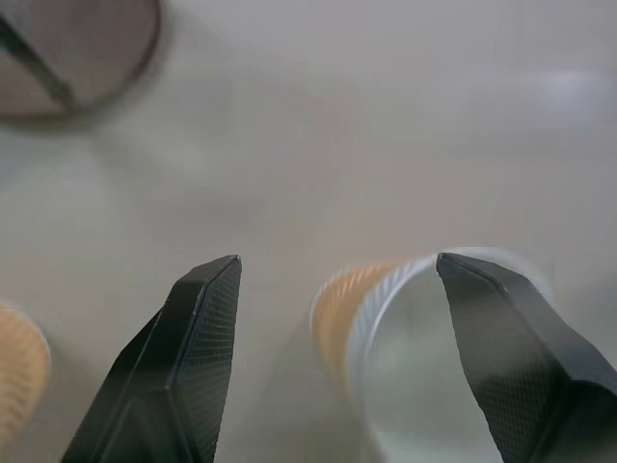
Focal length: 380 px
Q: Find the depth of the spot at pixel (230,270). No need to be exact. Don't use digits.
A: nine centimetres
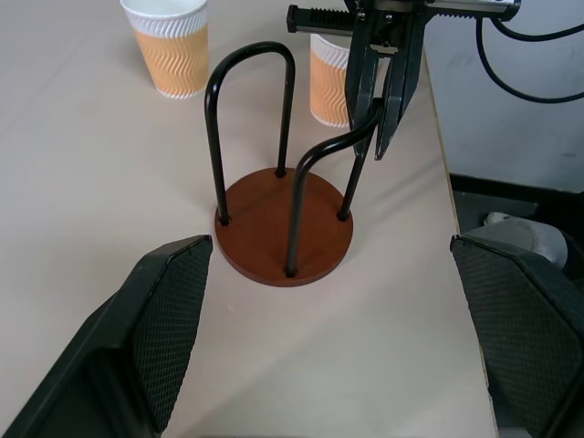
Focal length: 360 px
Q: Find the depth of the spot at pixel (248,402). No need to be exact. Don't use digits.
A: twenty-one centimetres
